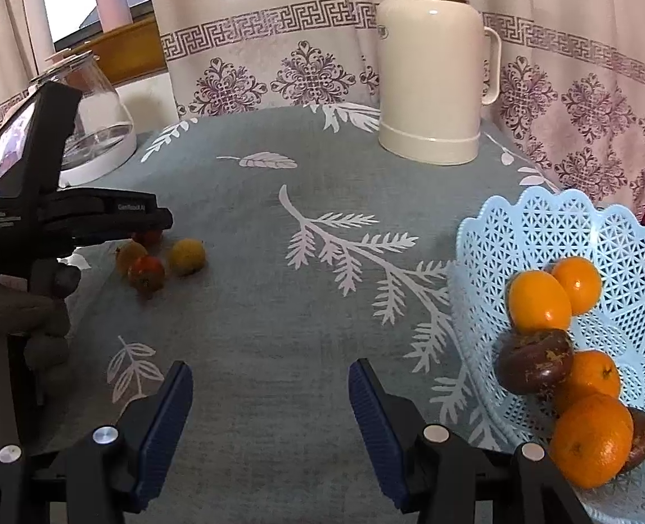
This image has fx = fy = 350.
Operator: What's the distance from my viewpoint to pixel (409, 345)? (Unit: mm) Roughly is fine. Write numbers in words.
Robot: one hundred eighty-four millimetres
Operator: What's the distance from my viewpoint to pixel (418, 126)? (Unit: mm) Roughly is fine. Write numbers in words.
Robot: three hundred forty-three millimetres
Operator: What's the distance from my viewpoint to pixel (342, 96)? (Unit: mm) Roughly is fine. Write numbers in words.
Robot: five hundred fifty millimetres
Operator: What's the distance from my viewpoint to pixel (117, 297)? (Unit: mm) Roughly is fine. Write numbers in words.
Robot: two hundred twenty-four millimetres
